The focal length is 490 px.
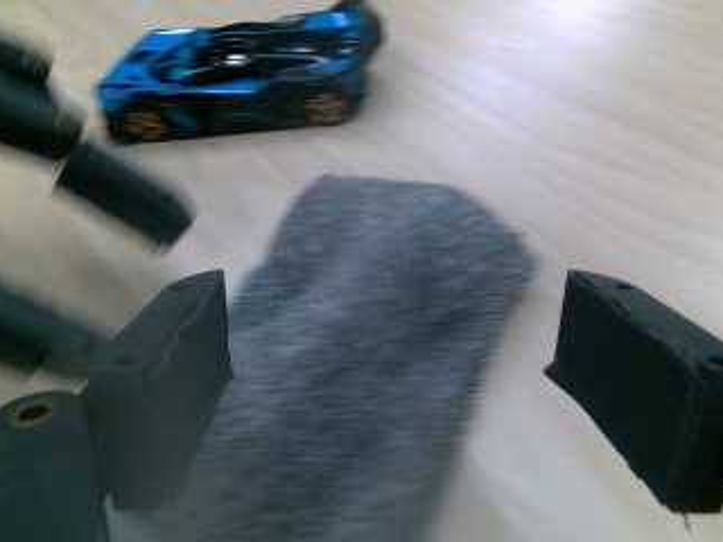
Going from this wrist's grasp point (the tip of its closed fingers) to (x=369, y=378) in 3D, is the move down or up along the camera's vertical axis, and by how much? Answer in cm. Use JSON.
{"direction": "down", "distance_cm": 2.9}

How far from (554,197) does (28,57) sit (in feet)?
0.65

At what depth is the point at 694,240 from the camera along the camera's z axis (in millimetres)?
197

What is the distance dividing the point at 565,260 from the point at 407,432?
3.70 inches

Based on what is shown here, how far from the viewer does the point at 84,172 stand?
14.7cm

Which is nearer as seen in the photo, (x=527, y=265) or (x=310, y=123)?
(x=527, y=265)

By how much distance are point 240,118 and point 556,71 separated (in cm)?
17.0

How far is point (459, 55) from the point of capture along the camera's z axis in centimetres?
28.0

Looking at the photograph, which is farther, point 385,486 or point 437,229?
point 437,229

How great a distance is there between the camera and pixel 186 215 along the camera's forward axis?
159 mm

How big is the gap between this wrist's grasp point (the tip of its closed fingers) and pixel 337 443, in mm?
61

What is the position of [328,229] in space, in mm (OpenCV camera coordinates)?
(-13, -16, 186)

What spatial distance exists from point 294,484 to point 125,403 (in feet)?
0.31

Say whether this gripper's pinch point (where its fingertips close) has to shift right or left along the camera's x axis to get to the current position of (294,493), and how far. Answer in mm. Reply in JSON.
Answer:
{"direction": "left", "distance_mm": 25}

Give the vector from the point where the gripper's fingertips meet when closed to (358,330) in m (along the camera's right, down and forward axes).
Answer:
(-0.007, 0.014, 0.053)

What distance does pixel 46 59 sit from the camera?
14.9 centimetres

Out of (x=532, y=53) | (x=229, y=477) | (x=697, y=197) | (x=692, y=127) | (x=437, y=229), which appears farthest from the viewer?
(x=532, y=53)

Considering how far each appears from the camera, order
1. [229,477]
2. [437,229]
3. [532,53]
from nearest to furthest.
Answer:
[229,477]
[437,229]
[532,53]

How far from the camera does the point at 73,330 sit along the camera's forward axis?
11.7 cm

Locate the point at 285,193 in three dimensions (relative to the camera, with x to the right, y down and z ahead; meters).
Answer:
(-0.034, -0.035, 0.221)

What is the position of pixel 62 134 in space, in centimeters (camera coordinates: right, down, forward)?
(-8.8, -4.0, 14.2)

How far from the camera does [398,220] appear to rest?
18.2 centimetres

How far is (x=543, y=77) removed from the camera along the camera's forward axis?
26.4 cm

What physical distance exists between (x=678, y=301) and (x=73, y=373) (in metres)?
0.20

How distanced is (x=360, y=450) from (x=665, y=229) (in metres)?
0.15

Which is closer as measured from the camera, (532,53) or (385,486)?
(385,486)

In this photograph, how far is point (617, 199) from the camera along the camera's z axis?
211mm
